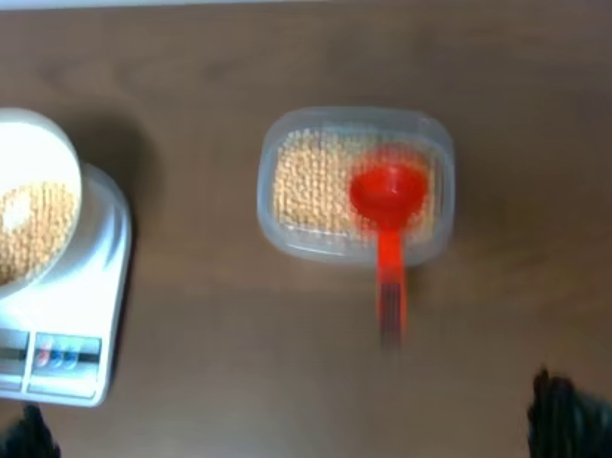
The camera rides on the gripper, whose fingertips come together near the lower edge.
[request] gripper has to go right for the scale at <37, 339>?
A. No
B. Yes
[reply] A
[request] Horizontally speaking, is the scoop at <389, 183> right of the tool tip?
A. Yes
B. No
[reply] A
[request] How far does the arm still need to advance before the fingertips are even with the scoop at <389, 183>?
A. 82.4 cm
B. 21.0 cm
C. 33.1 cm
D. 52.2 cm
[reply] C
[request] Distance of the scale from the lens?
A. 44.4 cm
B. 29.0 cm
C. 68.0 cm
D. 104.3 cm
[reply] A
